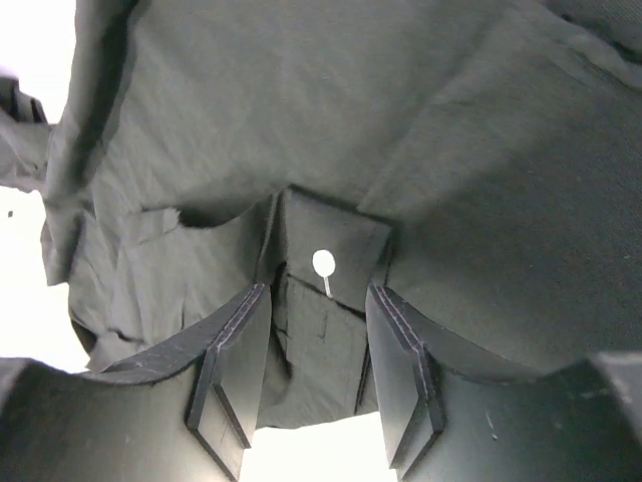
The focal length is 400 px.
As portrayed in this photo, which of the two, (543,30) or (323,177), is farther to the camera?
(323,177)

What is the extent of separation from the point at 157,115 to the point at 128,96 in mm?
37

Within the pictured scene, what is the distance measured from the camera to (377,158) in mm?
157

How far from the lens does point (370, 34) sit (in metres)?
0.142

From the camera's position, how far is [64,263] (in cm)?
46.9

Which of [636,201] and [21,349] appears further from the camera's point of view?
[21,349]

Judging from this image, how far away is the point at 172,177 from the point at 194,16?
0.106 meters

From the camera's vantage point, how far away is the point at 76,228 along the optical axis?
1.375 feet

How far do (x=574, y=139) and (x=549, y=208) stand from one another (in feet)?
0.071

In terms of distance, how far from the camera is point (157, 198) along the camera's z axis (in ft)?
0.962

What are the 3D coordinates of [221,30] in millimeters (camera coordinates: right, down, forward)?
(-48, -102, 191)

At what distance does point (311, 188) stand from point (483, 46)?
3.64 inches

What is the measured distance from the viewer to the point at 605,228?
11.4cm

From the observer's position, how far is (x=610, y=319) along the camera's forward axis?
0.395 feet

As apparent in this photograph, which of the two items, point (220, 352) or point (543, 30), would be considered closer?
point (220, 352)

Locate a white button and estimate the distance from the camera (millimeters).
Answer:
(323, 262), 187 millimeters

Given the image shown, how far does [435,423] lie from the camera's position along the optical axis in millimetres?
67

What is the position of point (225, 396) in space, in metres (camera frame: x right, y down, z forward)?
(-0.020, 0.034, 0.085)
